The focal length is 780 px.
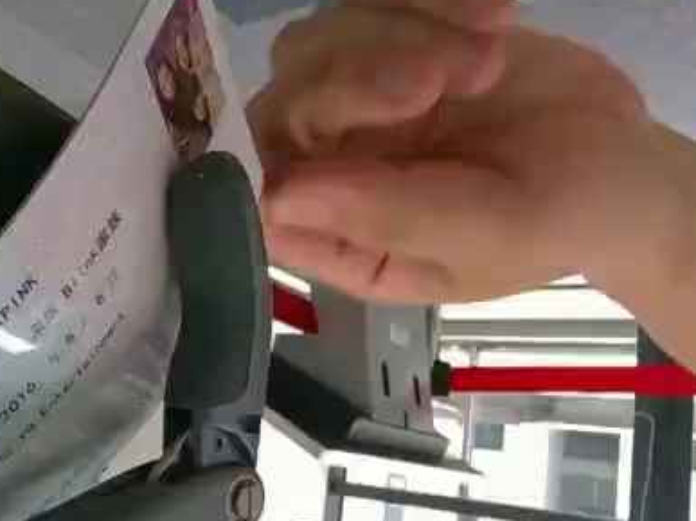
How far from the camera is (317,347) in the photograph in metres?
1.14

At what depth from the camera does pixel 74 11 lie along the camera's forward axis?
1.98 metres

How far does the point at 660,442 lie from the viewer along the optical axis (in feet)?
10.02

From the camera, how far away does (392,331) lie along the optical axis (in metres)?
1.18

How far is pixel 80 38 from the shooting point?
2.11 metres

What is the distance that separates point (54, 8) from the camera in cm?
197.2

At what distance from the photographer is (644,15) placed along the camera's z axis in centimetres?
192.1

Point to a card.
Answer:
[45,344]

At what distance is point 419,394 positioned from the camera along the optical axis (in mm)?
1242
